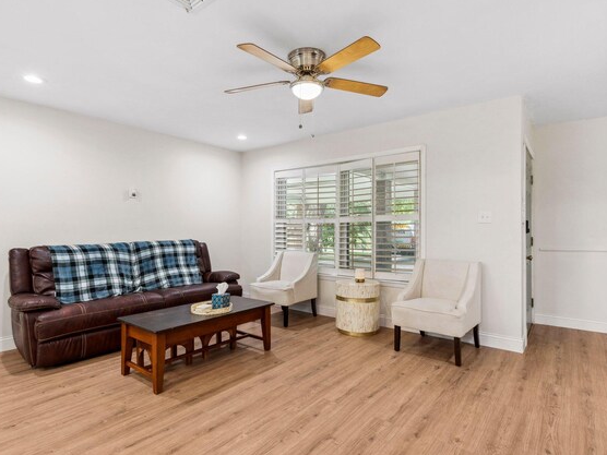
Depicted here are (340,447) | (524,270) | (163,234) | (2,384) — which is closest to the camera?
(340,447)

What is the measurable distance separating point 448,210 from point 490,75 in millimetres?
1409

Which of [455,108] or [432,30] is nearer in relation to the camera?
[432,30]

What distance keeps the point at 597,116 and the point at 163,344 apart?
5075mm

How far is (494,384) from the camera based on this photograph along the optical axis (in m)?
2.77

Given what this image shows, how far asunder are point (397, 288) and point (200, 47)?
3.24 metres

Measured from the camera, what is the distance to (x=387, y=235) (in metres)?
4.33

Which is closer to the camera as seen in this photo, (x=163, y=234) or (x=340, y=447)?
(x=340, y=447)

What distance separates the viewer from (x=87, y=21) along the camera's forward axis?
7.29 feet

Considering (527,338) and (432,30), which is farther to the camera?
(527,338)

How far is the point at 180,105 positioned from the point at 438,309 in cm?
328

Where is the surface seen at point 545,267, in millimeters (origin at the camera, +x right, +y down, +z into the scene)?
(2993, 500, 4413)

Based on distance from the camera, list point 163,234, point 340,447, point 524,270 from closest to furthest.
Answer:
point 340,447 < point 524,270 < point 163,234

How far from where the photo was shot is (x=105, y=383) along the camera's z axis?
2.74 m

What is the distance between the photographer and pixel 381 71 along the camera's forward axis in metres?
2.93

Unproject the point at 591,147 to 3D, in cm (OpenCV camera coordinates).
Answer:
(334, -93, 415)

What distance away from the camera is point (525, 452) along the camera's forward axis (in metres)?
1.97

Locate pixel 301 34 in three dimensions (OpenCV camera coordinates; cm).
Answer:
(-1, -129, 235)

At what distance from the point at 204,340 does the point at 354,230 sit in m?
2.35

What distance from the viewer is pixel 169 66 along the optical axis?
9.25 feet

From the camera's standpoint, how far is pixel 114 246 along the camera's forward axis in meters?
4.09

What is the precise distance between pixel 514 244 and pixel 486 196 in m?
0.55

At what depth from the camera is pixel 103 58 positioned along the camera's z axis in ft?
8.82
